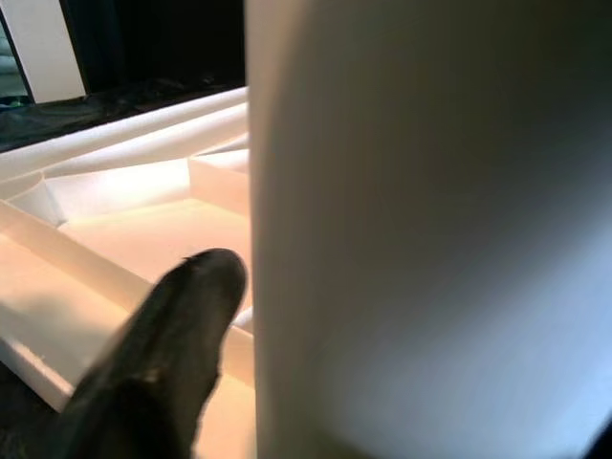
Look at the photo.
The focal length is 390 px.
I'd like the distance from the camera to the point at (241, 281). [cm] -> 8.2 centimetres
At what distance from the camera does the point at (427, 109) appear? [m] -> 0.050 metres
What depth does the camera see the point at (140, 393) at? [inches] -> 2.2 inches
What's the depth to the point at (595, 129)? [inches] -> 1.8 inches
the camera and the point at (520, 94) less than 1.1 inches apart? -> no
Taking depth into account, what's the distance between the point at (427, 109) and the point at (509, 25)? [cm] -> 1.2 centimetres
